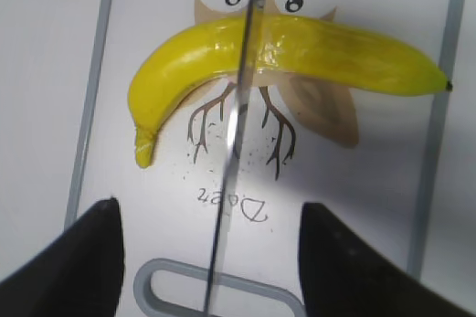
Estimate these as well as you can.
1. Which side of the image would the thin blade at pixel (254, 20) move toward on its way to the banana at pixel (354, 57), the left or the right?
right
2. As seen in this image, should the gripper go down or up to line up with the banana at pixel (354, 57)?
up
3. In the image, which vertical direction moves the gripper toward the thin blade at pixel (254, 20)?
up
